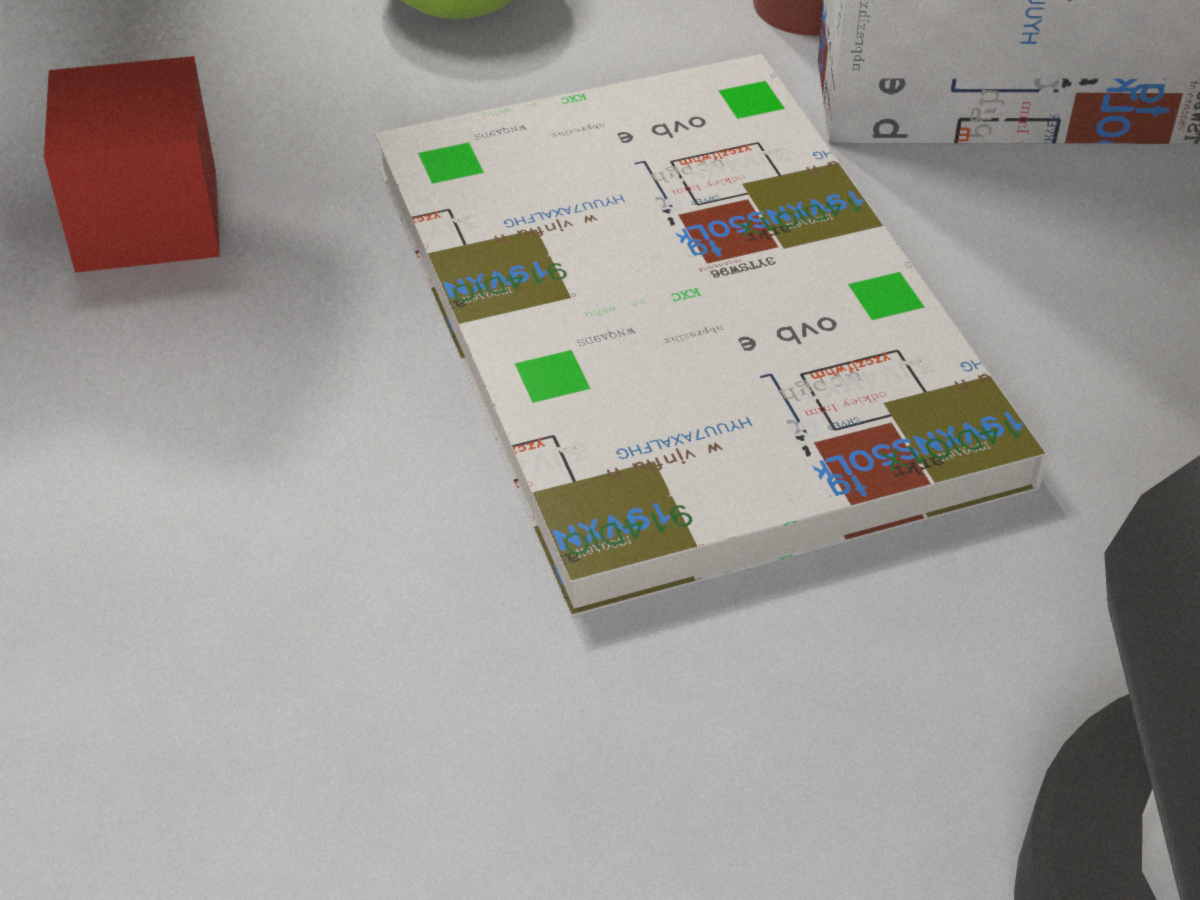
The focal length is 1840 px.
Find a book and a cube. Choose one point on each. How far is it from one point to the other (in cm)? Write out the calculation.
Book: at (694, 331), depth ~ 62.7 cm
Cube: at (131, 163), depth ~ 64.5 cm
Offset in the image plane ~ 20.5 cm
Depth offset = 64.5 - 62.7 = 1.8 cm
Straight-line distance = sqrt(offset in the image plane**2 + depth offset**2) = sqrt(20.5**2 + 1.8**2) = 20.6 cm
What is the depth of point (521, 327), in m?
0.63
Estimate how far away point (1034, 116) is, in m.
0.72
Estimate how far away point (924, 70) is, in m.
0.70
